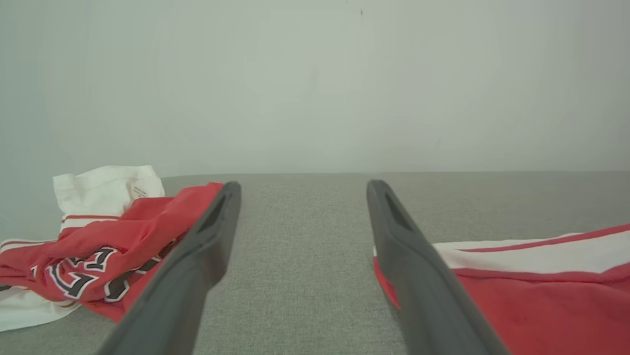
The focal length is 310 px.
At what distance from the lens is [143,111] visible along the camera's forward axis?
59.7cm

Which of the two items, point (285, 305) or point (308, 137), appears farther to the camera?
point (308, 137)

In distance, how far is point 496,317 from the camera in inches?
9.40

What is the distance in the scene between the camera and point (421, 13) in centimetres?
55.6

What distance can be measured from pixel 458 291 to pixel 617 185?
0.603 meters

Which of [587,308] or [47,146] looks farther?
[47,146]

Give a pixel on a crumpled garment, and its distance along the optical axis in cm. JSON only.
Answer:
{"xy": [85, 251], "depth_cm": 24.0}

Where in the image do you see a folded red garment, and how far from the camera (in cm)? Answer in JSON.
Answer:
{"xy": [579, 308], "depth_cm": 23.5}

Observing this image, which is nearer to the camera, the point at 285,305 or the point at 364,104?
the point at 285,305

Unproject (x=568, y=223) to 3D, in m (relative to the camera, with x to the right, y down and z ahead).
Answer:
(0.304, 0.056, 0.369)

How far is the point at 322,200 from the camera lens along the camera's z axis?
1.350 ft

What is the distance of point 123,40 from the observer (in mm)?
543

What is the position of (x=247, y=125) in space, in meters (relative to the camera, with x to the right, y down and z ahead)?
(-0.135, -0.106, 0.619)

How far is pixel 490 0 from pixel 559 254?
48.1cm

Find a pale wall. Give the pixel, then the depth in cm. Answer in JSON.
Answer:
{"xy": [300, 67], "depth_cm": 58.1}

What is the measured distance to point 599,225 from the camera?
366 mm

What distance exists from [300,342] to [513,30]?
2.131 feet

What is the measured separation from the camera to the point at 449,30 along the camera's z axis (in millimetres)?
570

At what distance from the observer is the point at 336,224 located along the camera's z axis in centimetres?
36.1

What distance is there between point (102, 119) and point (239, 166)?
11.39 inches
